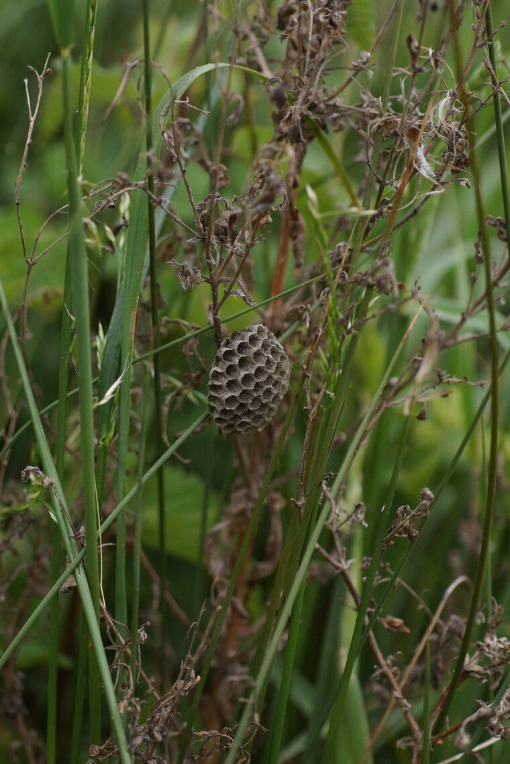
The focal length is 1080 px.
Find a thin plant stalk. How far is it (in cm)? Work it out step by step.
Position in the image: (82, 386)
Opposite edges: (66, 49), (98, 738)
Size in the image = sqrt((98 - 66)^2 + (738 - 49)^2) = 690 px
Physical size ≈ 23.0 cm
Distance = focal length * physical size / size in the image = 1080 * 23.0 / 690 = 36.0 cm
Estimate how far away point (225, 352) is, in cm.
42.6
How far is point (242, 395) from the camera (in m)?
0.42
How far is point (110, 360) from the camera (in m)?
0.42
